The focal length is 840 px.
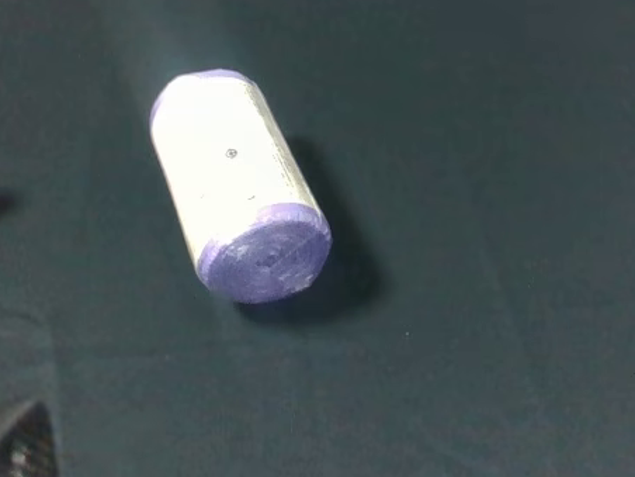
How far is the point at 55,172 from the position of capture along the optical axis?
0.515 meters

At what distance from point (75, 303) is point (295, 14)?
26.3 centimetres

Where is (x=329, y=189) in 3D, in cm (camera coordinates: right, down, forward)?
(0.7, -2.8, 48.4)

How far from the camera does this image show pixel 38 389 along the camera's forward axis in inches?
16.00

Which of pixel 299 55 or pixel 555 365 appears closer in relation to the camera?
pixel 555 365

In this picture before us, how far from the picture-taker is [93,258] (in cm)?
47.0

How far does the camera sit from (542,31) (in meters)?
0.555

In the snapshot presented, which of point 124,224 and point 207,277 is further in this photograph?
point 124,224

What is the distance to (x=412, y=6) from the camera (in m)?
0.587

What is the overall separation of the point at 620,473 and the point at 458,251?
0.136 m

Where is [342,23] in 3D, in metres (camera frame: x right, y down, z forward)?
(0.017, -0.149, 0.582)

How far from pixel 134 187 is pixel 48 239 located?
2.21 inches

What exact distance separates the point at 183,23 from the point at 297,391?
1.012 feet

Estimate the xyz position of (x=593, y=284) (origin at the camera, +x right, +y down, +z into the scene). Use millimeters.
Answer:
(140, 23, 426)

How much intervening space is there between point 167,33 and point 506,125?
0.814 ft

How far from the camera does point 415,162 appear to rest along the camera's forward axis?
49.2cm

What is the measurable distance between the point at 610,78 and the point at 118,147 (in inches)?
12.08

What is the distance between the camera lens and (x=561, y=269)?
43.5 centimetres

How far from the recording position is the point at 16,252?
18.79 inches

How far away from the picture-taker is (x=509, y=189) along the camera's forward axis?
472 millimetres

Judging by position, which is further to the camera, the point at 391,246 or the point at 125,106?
the point at 125,106
